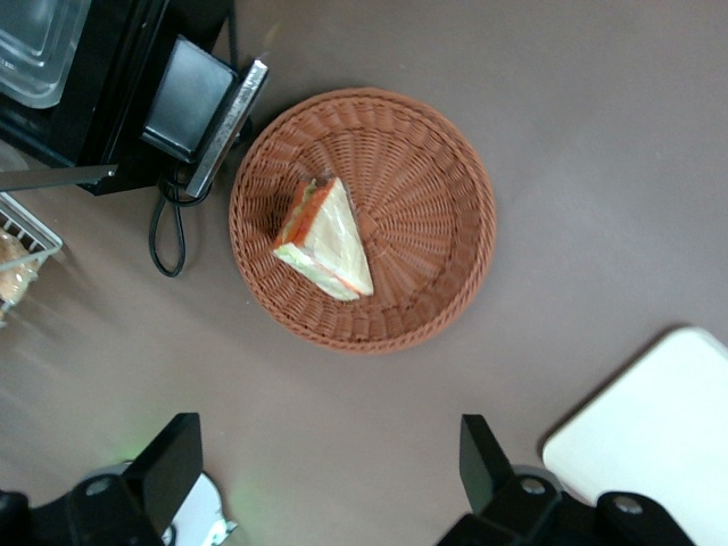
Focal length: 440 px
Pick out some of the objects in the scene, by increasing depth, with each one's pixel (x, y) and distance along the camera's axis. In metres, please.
- wrapped sandwich: [319, 237], 0.430 m
- brown wicker basket: [422, 196], 0.502 m
- wrapped bread: [14, 281], 0.535 m
- white wire basket: [41, 242], 0.552 m
- white rectangular board: [659, 431], 0.583 m

